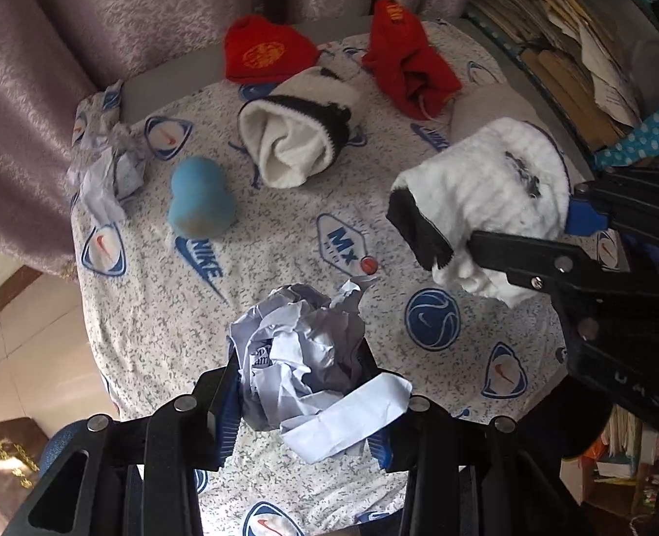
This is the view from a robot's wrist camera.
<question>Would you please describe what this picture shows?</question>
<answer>Black gripper arms hold a crumpled piece of paper and a white and black fabric item above a surface covered with a logo-patterned cloth, where red and white fabric bundles and a rounded blue object also lie.</answer>
<question>distance from camera to pixel x=333, y=278, in cm? Number only.</question>
<answer>18.6</answer>
<question>In this image, which is closer: pixel x=287, y=376 or pixel x=272, y=460?</question>
<answer>pixel x=287, y=376</answer>
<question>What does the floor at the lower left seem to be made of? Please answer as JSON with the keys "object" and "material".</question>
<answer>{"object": "floor", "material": "tile"}</answer>
<question>Looking at this photo, what's the depth of the light-blue sponge at x=200, y=196, in cm? Number only.</question>
<answer>15.4</answer>
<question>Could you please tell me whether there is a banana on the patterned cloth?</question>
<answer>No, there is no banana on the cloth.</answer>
<question>Estimate the extra distance from the camera to the rolled sock at x=293, y=138 compared with the crumpled paper at x=303, y=353. Give it in cm. Number only.</question>
<answer>7.8</answer>
